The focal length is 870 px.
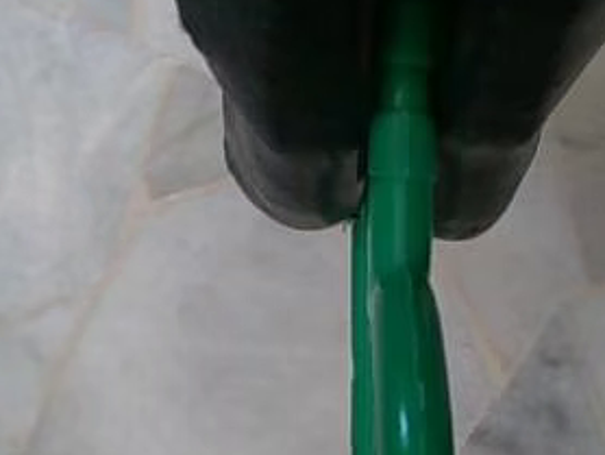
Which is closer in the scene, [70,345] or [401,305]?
[401,305]

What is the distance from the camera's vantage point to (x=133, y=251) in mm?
627

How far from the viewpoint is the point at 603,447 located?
0.61m

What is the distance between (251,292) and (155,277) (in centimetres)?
6.9

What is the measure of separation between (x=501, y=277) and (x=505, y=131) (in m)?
0.56

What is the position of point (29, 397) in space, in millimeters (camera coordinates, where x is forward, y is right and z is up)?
(632, -197, -124)

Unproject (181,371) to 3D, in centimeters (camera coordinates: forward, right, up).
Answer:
(62.7, -8.6, -10.4)

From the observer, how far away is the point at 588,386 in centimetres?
60.9

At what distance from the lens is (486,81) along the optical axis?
67mm

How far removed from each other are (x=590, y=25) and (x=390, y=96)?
16mm

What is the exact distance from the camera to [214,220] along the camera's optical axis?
2.046ft

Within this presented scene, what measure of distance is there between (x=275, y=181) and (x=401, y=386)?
1.10 inches

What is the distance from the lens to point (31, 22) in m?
0.63

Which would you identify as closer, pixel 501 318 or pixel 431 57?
pixel 431 57

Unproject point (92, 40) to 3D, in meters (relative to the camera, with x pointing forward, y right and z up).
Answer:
(0.626, -0.146, 0.130)

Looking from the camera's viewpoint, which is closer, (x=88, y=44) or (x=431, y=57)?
(x=431, y=57)

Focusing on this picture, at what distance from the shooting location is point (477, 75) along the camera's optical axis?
67mm

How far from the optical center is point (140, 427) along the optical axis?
0.63m

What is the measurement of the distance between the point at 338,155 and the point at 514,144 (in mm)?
15

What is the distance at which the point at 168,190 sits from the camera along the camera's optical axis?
625 mm
